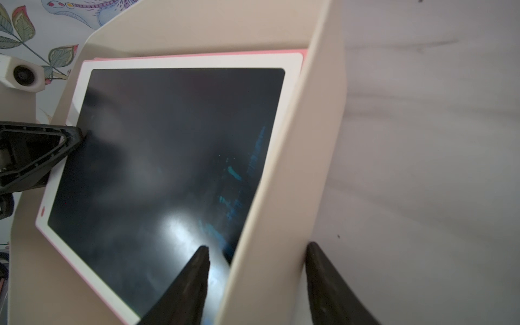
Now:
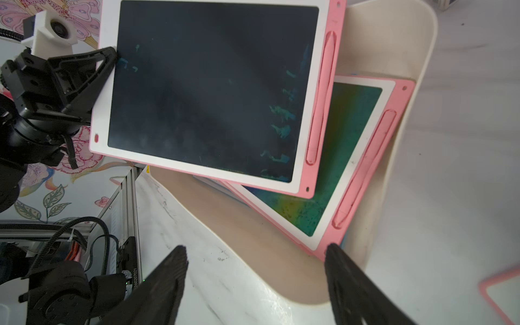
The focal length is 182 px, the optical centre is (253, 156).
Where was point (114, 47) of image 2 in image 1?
moved
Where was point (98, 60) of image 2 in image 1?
moved
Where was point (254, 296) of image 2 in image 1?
out of view
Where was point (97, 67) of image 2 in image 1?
moved
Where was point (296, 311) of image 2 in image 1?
out of view
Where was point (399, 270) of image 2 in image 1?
out of view
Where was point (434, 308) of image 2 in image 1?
out of view
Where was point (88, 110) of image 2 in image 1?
moved
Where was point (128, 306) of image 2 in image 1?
on the gripper
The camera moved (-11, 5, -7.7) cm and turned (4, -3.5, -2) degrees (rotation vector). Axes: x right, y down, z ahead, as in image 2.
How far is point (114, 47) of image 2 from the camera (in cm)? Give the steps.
Same point in image 1: it moved, so can't triangulate
Depth: about 21.0 cm
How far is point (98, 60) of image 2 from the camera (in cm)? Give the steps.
Same point in image 1: it moved, so can't triangulate
Depth: about 20.9 cm
